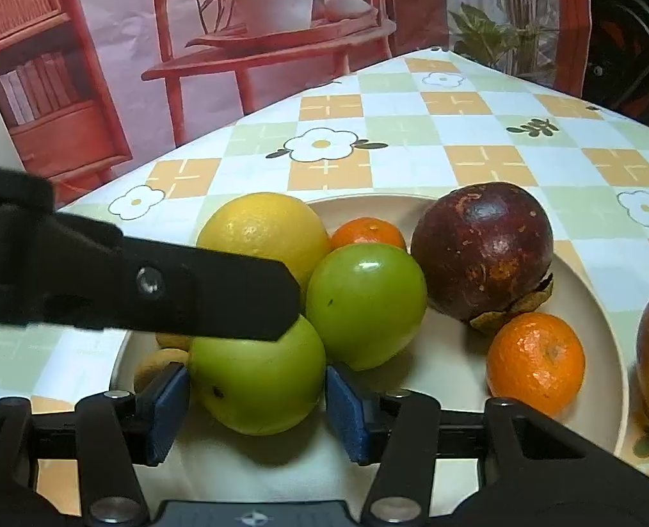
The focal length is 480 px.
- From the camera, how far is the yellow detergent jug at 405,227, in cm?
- There isn't a yellow detergent jug in this view.
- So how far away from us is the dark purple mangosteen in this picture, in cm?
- 16.7 cm
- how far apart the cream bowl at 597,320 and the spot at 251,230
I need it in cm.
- 14.4 cm
